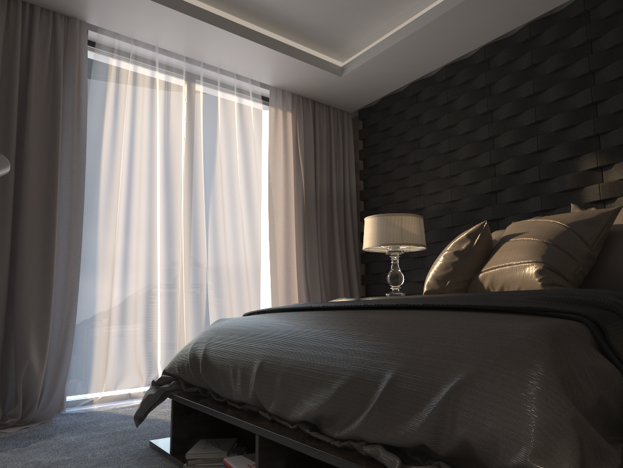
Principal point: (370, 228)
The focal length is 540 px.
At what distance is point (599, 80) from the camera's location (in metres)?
3.24

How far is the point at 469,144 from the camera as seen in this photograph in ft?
13.1

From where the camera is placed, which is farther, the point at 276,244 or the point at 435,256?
the point at 276,244

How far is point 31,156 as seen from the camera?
10.3 feet

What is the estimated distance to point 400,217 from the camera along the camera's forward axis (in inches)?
146

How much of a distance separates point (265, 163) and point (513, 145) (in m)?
2.05

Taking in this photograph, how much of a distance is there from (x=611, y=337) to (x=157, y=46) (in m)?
3.77

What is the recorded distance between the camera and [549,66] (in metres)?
3.51

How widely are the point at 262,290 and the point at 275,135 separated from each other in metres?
1.33

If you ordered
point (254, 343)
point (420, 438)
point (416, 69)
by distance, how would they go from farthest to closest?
point (416, 69) > point (254, 343) > point (420, 438)

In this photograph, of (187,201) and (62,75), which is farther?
(187,201)

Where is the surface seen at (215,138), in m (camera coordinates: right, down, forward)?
(-1.21, -0.71, 4.18)

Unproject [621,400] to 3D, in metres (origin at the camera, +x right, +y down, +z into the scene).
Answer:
(0.51, 0.35, 1.09)

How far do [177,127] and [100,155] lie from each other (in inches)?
23.5

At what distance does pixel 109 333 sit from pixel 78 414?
53 centimetres

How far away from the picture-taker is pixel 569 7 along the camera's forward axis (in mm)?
3428

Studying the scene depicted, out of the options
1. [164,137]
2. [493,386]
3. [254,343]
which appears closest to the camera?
[493,386]

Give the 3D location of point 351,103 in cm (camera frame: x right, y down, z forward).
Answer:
(-18, -118, 505)

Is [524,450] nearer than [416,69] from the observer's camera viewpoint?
Yes

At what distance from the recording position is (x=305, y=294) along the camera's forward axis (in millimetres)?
4477

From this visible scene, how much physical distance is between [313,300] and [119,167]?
6.11 feet

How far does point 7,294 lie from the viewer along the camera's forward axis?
2990 millimetres

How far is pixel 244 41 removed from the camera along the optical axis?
3837 mm
